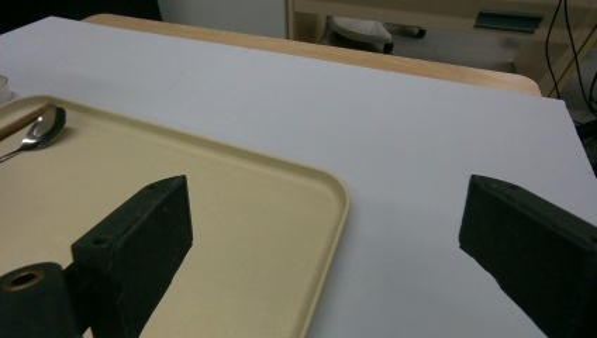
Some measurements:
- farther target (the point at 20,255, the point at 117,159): the point at 117,159
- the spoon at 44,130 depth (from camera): 11 in
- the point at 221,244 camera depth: 8 in
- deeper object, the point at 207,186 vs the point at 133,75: the point at 133,75
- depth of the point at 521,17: 44 in
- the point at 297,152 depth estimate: 11 in
